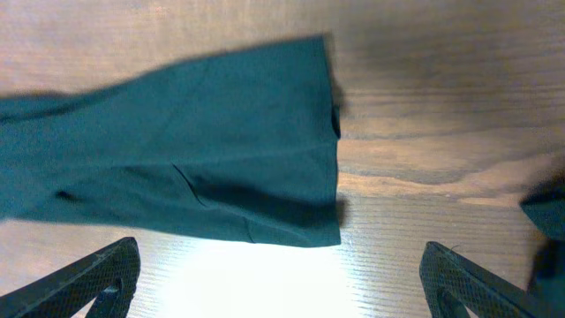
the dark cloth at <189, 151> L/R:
Left
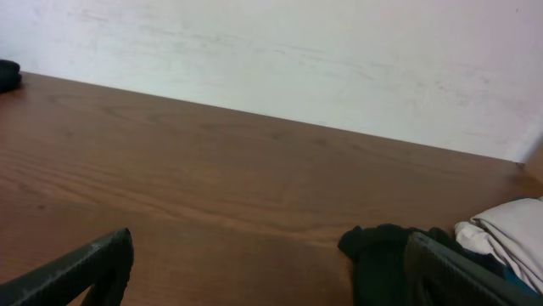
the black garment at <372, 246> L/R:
Right
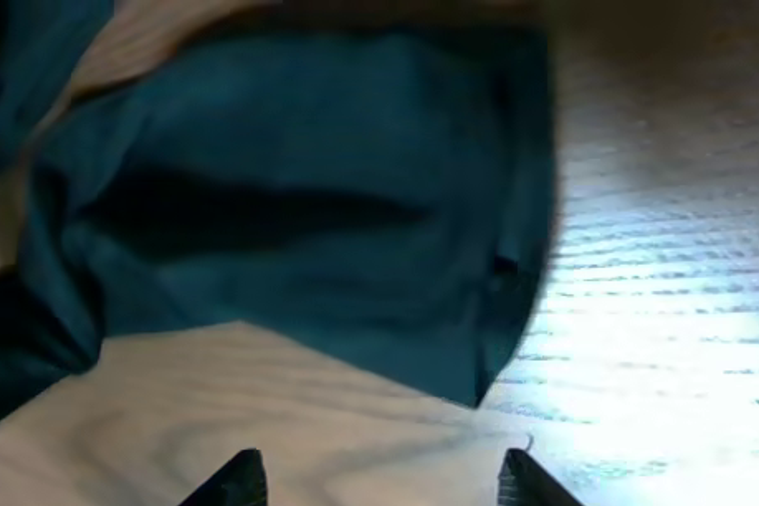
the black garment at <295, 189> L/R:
Left
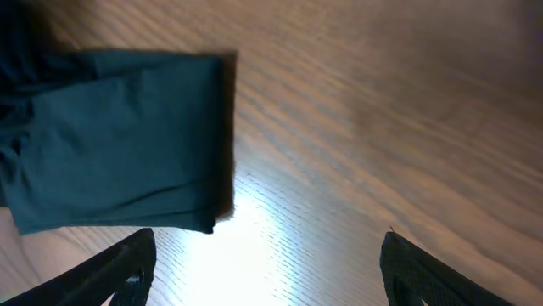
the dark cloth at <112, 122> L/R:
Left
